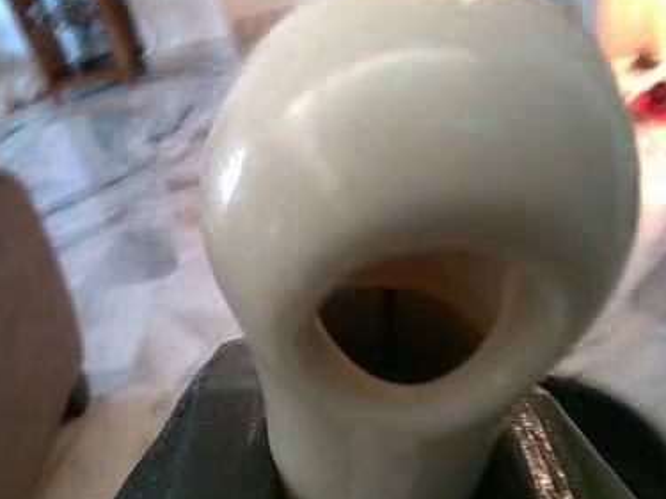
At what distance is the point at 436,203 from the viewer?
6.5 centimetres

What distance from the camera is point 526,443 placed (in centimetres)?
7.3

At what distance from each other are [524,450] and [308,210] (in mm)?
33

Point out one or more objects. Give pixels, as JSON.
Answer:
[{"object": "broom handle", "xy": [414, 316]}]

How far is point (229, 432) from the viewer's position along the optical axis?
0.071 meters

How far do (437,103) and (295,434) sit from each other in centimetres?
3.1

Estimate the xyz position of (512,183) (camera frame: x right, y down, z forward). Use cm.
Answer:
(1.6, -0.6, 6.6)

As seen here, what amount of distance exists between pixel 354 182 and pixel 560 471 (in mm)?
36

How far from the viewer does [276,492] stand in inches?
2.55

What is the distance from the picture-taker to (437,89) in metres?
0.064

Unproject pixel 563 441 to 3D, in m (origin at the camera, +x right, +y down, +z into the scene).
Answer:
(0.025, 0.021, 0.079)

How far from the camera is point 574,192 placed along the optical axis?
0.219ft

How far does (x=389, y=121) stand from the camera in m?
0.064

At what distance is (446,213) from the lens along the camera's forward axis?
65 mm
